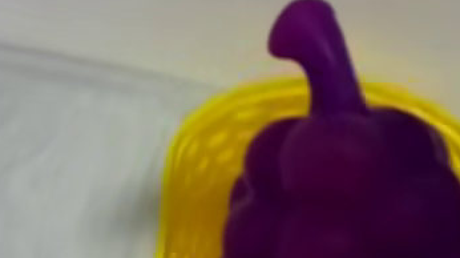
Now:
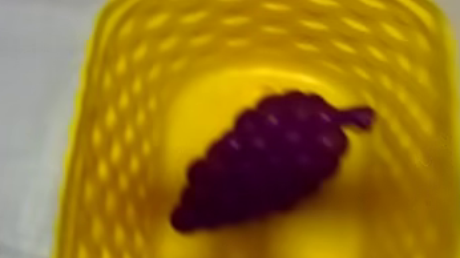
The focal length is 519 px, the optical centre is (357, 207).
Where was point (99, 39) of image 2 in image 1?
[172, 170]
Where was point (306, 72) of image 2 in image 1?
hidden
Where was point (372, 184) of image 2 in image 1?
out of view
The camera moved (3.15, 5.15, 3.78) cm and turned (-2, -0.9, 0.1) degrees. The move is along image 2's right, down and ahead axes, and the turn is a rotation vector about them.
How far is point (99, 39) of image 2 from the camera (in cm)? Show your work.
In image 1: (172, 170)
Lens distortion: too large to triangulate
Depth ≈ 21.0 cm
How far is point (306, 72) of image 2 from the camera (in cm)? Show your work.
In image 1: hidden, so can't triangulate
Depth ≈ 32.7 cm
